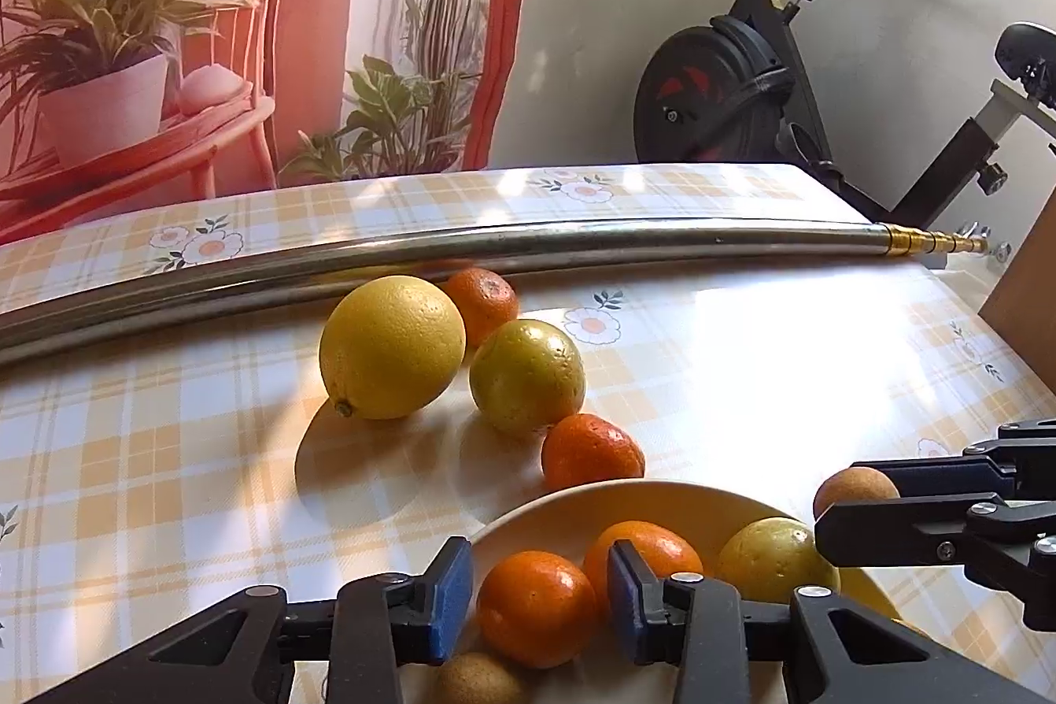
Calling sorted(objects, key=lambda o: o.y) on pixel coordinates with y pointing down, which is first, the exercise bike at (x=725, y=90) or the lemon at (x=392, y=343)?
=> The exercise bike
Which side border of the image, right or left, has more space between it and the long metal rod at (x=309, y=272)?
=> Right
If this image were projected onto a see-through screen, is the exercise bike at (x=725, y=90) on the right or left for viewers behind the screen?
=> Left
If the camera panned right, would the long metal rod at (x=309, y=272)'s distance from the centre of the view grow?
=> Yes
Measuring distance in pixels from the image's bottom edge, which of the exercise bike at (x=725, y=90) or the long metal rod at (x=309, y=272) is farther?
=> The exercise bike
In the camera's view, should the gripper head right or left to get from the lemon at (x=392, y=343) to the exercise bike at (x=725, y=90)?
=> Right
